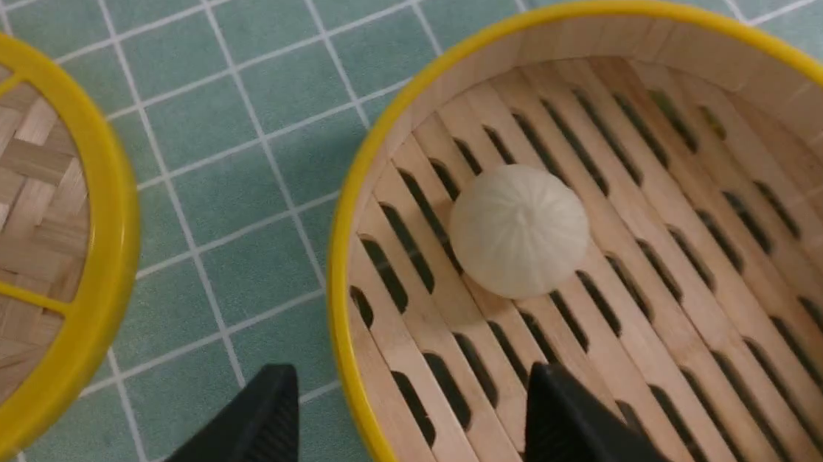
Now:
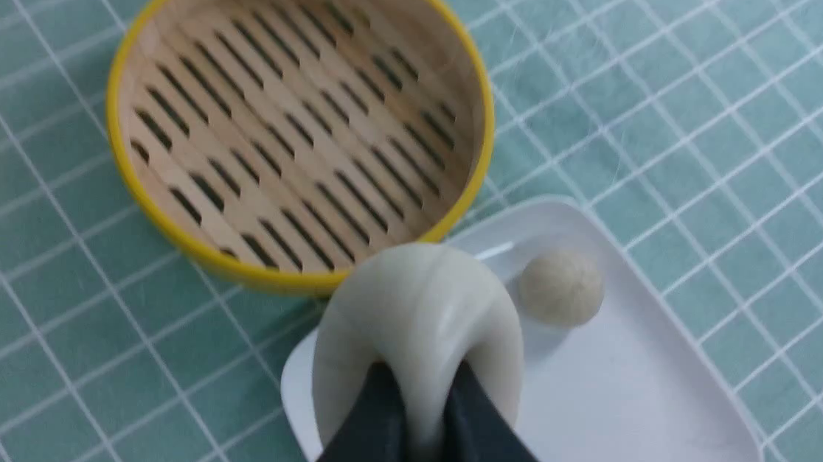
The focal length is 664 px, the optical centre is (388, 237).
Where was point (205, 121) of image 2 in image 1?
[458, 269]
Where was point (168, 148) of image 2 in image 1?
[401, 307]
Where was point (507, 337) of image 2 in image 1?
out of view
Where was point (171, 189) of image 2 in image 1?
[396, 373]
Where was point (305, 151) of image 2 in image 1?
[606, 342]
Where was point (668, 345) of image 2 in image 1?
out of view
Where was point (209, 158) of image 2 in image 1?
[458, 332]
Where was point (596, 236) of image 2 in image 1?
out of view
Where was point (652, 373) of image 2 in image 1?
out of view
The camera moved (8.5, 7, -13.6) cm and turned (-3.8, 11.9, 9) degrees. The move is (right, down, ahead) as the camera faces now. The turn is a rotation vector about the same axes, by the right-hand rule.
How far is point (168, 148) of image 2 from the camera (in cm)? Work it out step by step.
In image 1: (401, 307)
Lens distortion: small
Without the rotation = (401, 307) rotated by (3.8, -11.9, -9) degrees = (270, 272)
Shift in y = 272 - 148 = 124 px
Pixels from centre = 272 - 237 = 35 px
Depth = (focal length · move down - pixels from centre · move ahead) / shift = (664 · 7 - 35 · (-13.6)) / 124 = (4648 - (-476)) / 124 = 5124 / 124 = 41.3 cm
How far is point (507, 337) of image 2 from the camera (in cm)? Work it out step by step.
In image 1: out of view, so can't triangulate
Estimated depth ≈ 12.2 cm
